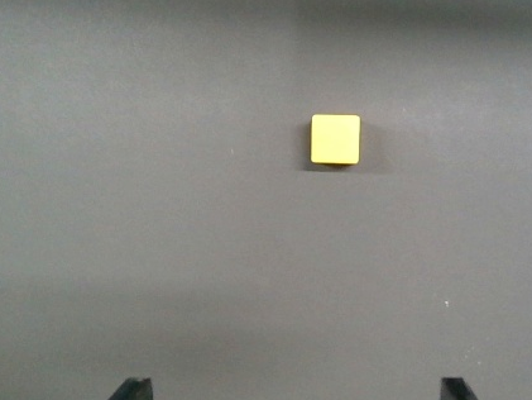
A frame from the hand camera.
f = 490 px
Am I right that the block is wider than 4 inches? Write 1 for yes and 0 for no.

0

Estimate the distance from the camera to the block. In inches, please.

20.4 inches

